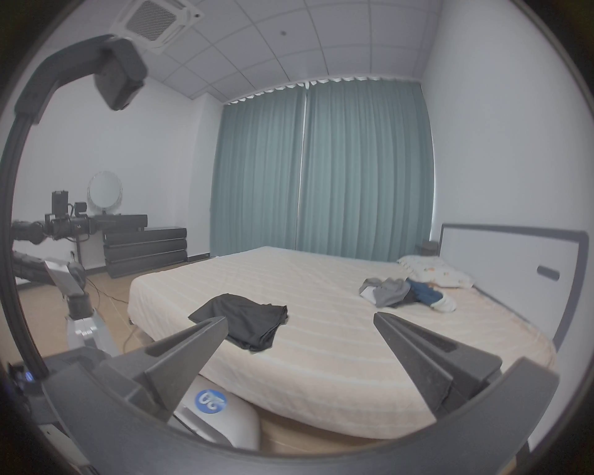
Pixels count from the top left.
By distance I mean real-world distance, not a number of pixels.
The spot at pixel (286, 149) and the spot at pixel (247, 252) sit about 5.0 ft from each other.
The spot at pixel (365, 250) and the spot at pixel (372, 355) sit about 5.4 ft from each other.
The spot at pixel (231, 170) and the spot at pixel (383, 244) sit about 8.2 ft from each other.
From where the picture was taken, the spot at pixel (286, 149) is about 6.8 ft away.
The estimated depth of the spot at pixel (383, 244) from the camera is 6.0 ft.
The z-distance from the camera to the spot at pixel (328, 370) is 1.1 ft.
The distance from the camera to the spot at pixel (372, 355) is 1.2 ft.
